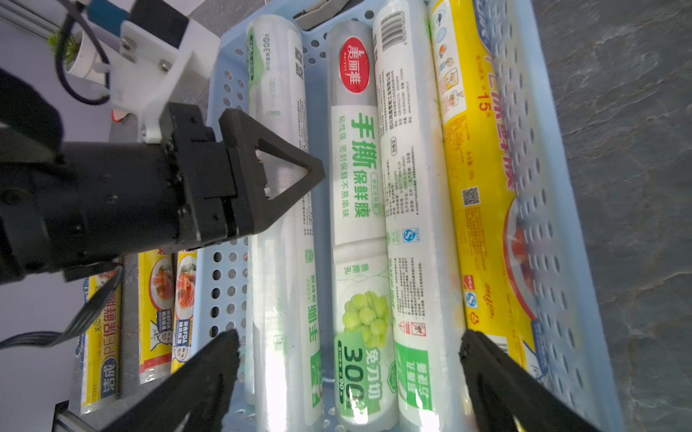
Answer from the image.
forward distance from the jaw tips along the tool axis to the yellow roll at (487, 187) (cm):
8
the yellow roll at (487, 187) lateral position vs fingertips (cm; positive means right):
9
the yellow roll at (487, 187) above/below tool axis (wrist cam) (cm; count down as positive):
-3
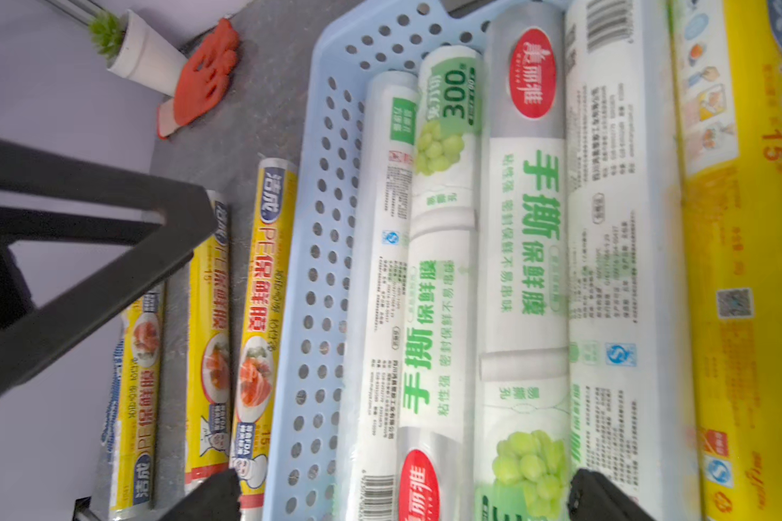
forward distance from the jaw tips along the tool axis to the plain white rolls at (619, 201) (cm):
10
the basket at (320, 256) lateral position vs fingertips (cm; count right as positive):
-6
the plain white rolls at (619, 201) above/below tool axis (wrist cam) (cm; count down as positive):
-5
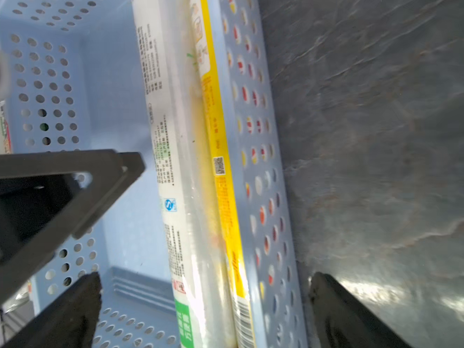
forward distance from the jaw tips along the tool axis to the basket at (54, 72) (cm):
22
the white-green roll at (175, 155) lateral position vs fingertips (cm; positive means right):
-2
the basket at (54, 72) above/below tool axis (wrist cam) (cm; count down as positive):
-5
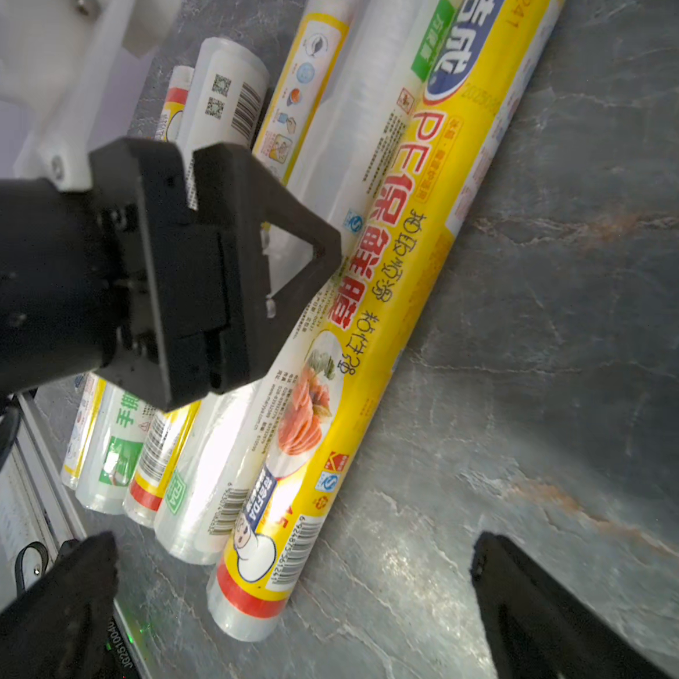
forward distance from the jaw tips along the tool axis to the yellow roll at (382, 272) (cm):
10
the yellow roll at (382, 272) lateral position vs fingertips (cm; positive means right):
4
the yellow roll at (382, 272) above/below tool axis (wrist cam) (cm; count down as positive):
-4
